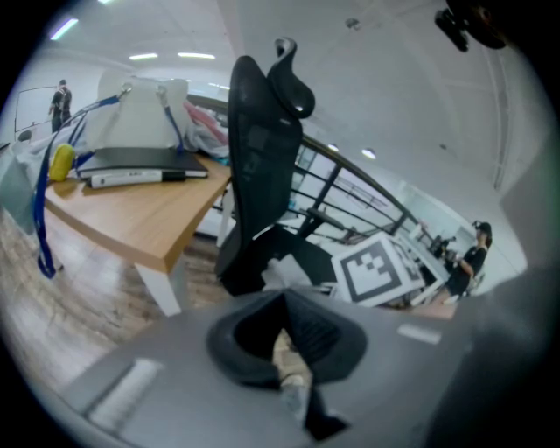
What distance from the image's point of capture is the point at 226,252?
0.384 meters

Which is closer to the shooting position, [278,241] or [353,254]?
[353,254]

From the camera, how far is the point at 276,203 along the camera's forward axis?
21.58 inches

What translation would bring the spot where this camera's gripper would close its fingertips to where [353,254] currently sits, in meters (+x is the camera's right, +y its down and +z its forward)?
(0.073, -0.021, 0.024)

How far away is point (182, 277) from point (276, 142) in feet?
1.418

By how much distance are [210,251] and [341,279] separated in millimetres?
1040

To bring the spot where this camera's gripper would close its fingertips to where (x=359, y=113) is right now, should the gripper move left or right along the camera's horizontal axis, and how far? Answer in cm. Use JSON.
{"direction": "right", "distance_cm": 235.2}

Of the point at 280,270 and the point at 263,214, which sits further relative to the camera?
the point at 263,214

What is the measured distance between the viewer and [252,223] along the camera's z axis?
15.48 inches

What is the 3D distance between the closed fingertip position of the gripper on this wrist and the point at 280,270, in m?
0.144

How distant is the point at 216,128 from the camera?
339mm

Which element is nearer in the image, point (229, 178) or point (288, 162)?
point (229, 178)

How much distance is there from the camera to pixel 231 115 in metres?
0.183

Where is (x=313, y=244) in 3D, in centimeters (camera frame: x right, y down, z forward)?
(19.7, 11.5, 77.5)

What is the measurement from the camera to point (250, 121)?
23.6 cm

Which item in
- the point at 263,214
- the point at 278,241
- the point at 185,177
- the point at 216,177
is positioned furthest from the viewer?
the point at 278,241

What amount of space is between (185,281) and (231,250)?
0.164 m

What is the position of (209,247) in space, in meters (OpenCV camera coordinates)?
(-0.573, 0.176, 0.986)

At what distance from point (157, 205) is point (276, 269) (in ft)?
0.722

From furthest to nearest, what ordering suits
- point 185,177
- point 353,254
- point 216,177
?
1. point 216,177
2. point 185,177
3. point 353,254

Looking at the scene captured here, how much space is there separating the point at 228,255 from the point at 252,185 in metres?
0.210

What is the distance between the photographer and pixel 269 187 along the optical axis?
1.429ft

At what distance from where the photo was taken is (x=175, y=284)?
161 mm

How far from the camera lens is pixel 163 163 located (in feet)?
0.542

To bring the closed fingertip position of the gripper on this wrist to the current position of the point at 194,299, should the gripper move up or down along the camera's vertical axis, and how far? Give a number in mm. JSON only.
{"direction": "down", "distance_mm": 388}

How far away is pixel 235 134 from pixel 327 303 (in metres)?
0.282

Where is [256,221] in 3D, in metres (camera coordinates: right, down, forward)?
(-0.078, -0.012, 0.428)
